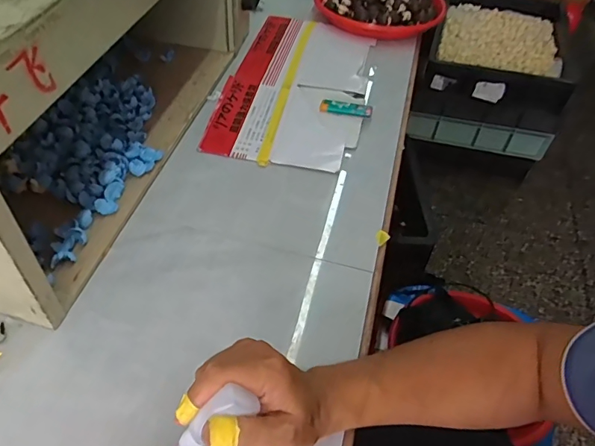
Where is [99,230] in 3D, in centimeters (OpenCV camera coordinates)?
(-23.8, 0.8, 54.6)

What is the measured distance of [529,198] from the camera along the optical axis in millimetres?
1627

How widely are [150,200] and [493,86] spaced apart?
1121 mm

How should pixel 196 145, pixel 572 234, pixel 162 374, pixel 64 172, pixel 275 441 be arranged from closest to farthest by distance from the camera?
pixel 275 441, pixel 162 374, pixel 64 172, pixel 196 145, pixel 572 234

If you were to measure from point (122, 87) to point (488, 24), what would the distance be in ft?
4.316

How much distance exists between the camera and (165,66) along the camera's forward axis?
77.1 cm

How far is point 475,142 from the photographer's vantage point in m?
1.611

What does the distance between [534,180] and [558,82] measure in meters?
0.388

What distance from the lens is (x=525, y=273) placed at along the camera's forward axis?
146.9 cm

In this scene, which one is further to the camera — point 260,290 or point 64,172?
point 64,172

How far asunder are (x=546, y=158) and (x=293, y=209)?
1326 millimetres

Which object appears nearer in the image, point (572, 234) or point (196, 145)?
point (196, 145)

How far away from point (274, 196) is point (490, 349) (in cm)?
30.6

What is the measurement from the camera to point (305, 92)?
0.768 metres

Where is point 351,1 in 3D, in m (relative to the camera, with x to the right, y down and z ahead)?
(0.099, -0.420, 0.899)

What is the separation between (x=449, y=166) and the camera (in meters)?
1.641

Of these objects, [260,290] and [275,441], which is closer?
[275,441]

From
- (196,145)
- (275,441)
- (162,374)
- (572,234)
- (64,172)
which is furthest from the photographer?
(572,234)

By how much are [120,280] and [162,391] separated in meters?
0.151

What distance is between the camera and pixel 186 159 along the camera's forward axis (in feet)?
2.127

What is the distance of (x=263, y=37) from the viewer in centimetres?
85.4

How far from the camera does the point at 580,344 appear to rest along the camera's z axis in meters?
0.430

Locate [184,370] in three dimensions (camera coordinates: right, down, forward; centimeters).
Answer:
(-11.1, 14.3, 45.3)
